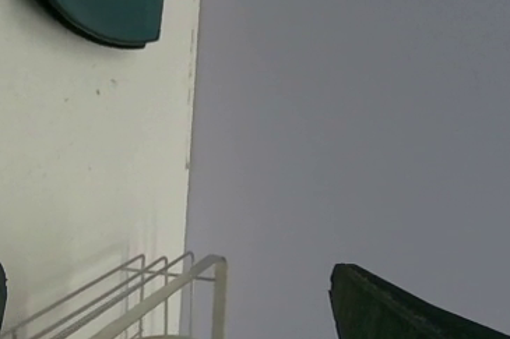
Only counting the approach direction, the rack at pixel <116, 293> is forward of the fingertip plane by 8.8 in.
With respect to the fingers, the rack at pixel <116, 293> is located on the left.
